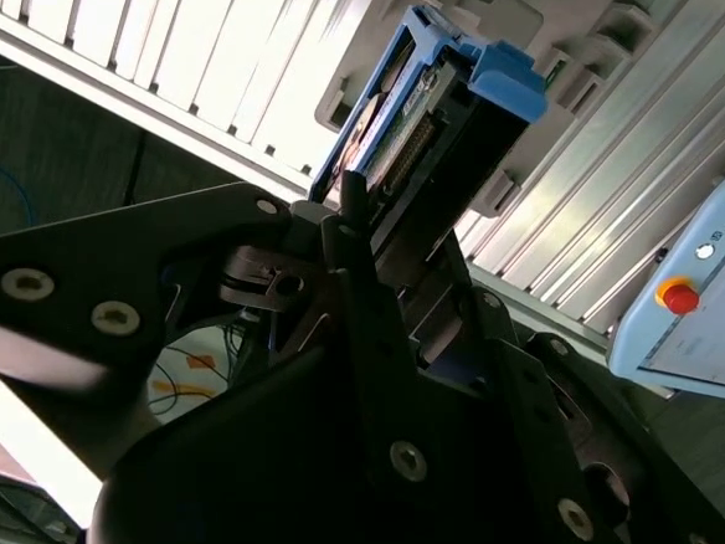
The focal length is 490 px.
depth from camera for the surface at [381, 448]
A) 4.0 cm
B) 6.8 cm
B
What is the depth value of the surface at [605, 227]?
A) 29.1 cm
B) 50.7 cm
B
Under 31 cm from the camera, the surface at [592, 332]?
A) Yes
B) No
B
Could you estimate how far the surface at [418, 411] is from the camera?
A) 7.7 cm
B) 26.7 cm
C) 49.5 cm
D) 14.3 cm
A
Checking: how far is the surface at [232, 190] from my camera right now?
A) 22.4 cm
B) 45.8 cm
C) 11.0 cm
D) 93.6 cm
C
Depth to the surface at [589, 172], please.
A) 181.9 cm
B) 92.9 cm
C) 47.5 cm
D) 356.2 cm
C
